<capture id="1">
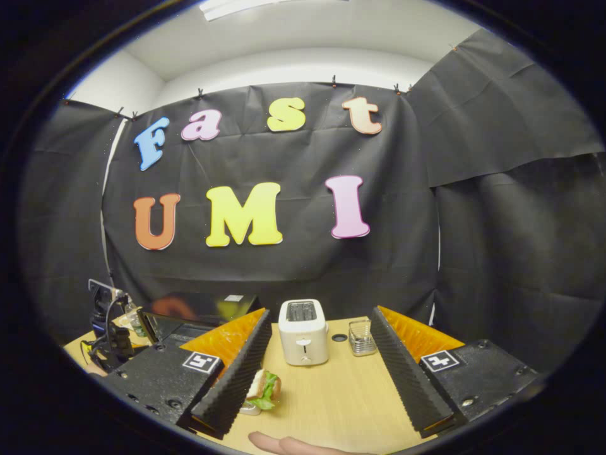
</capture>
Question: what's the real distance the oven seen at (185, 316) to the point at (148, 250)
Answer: Around 0.618 m, point to point.

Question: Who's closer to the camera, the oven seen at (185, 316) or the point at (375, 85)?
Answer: The oven seen at (185, 316).

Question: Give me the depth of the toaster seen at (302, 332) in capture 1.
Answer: I'd estimate 0.443 m.

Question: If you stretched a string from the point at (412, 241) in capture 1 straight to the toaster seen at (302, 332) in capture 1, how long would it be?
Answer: Close to 0.663 m.

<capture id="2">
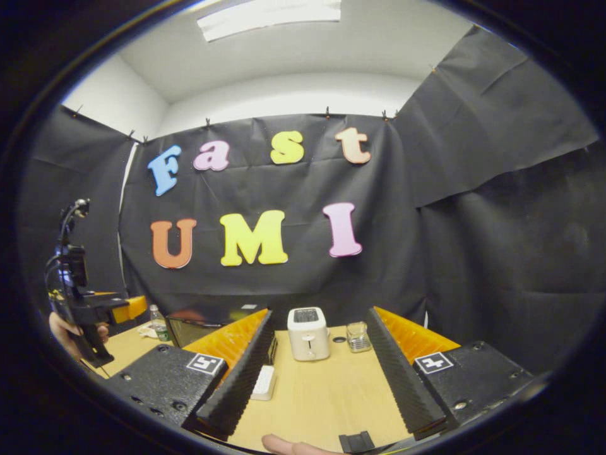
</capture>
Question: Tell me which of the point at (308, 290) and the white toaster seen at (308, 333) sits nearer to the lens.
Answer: The closer one is the white toaster seen at (308, 333).

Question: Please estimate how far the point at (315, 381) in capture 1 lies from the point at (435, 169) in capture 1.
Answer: Just about 1.037 m.

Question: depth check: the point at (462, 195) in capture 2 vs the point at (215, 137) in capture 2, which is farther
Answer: The point at (215, 137) in capture 2 is further away.

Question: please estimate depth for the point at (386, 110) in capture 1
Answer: It's about 0.866 m away.

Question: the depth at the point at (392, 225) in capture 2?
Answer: I'd estimate 0.988 m.

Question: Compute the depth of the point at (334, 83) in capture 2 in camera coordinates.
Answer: 1.335 m or so.

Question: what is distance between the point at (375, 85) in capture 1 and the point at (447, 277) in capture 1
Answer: Just about 1.305 m.

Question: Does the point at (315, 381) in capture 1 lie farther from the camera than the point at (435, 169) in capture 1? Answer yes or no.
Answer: no

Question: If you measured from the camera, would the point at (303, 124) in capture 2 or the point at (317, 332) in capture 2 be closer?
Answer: The nearer one is the point at (317, 332) in capture 2.

